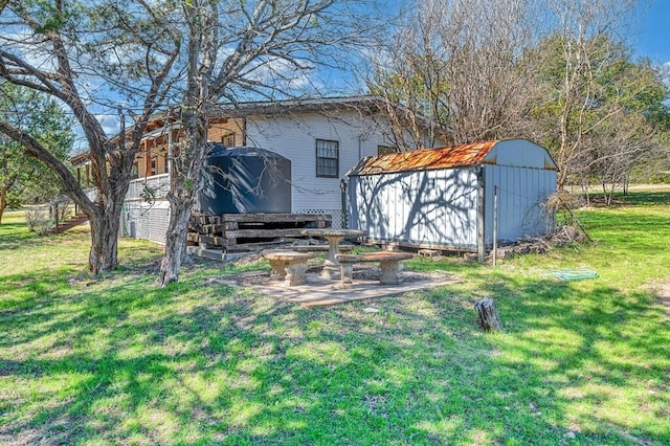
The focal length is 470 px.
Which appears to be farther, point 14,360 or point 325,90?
point 325,90

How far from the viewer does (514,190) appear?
9.94 metres

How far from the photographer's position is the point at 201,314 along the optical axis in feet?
17.8

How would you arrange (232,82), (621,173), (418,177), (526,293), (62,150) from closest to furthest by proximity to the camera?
(526,293) → (232,82) → (418,177) → (62,150) → (621,173)

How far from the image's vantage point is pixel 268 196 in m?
11.2

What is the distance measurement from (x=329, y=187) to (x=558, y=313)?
9.70 m

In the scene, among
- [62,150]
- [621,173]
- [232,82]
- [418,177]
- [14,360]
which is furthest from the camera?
[621,173]

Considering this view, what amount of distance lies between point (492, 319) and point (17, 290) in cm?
693

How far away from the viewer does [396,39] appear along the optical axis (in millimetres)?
13047

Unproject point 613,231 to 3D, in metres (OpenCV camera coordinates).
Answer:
(8.17, 0.26, 13.77)

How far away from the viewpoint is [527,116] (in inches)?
557

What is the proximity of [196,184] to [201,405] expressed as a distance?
167 inches

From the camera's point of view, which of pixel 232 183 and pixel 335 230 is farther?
pixel 232 183

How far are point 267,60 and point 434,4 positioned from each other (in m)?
7.30

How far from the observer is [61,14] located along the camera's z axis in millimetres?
6473

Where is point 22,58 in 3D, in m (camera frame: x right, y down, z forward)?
(-4.95, -2.61, 7.45)

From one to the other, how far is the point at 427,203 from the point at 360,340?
20.8 ft

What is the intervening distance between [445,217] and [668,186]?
113ft

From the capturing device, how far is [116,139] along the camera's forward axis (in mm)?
9492

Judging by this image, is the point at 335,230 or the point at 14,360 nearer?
the point at 14,360

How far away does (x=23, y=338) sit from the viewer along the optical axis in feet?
16.7

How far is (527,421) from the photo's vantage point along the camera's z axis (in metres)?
3.23

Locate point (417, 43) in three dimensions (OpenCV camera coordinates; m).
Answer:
(2.39, -5.22, 13.66)
